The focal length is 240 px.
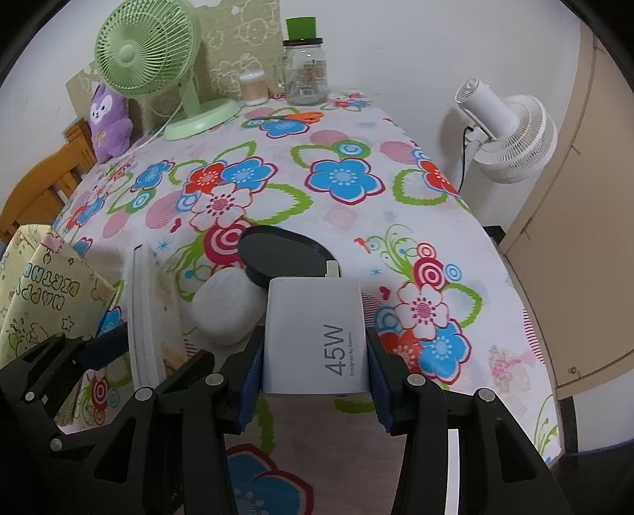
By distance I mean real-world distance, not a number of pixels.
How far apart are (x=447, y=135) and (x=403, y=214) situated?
64.1 centimetres

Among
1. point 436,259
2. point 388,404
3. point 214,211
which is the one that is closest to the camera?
point 388,404

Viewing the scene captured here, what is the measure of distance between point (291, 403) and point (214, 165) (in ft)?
0.96

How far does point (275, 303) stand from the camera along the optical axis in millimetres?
112

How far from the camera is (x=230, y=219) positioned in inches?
8.71

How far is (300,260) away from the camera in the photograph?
164 millimetres

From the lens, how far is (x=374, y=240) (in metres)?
0.20

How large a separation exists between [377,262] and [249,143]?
0.26 meters

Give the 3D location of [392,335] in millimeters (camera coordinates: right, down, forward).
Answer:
(51, 42, 152)

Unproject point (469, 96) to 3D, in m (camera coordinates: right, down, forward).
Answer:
(0.352, -0.399, 0.365)

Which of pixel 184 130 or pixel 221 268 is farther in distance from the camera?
pixel 184 130

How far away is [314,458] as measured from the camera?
111mm

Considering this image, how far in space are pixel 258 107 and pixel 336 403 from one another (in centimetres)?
51.6

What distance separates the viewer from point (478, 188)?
80.4 cm

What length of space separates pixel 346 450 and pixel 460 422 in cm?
8.1

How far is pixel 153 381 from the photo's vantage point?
0.10 m

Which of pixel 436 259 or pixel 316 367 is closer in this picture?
pixel 316 367

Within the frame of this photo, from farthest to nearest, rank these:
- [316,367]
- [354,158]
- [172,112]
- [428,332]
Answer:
1. [172,112]
2. [354,158]
3. [428,332]
4. [316,367]

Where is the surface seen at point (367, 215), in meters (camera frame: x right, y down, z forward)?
(0.047, -0.050, 0.212)

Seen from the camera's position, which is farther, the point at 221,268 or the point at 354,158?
the point at 354,158

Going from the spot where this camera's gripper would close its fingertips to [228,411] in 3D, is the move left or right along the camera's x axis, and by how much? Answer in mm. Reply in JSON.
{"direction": "left", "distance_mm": 29}

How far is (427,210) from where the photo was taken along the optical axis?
0.704ft

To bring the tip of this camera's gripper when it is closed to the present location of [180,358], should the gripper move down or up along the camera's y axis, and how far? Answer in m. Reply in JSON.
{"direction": "down", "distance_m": 0.020}

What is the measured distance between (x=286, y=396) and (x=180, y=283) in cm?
12.7

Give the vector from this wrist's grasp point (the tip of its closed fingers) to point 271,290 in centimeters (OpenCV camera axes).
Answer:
(-2.2, -2.7, -1.2)

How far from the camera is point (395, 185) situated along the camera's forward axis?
0.775ft

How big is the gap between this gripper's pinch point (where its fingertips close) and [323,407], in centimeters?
4.5
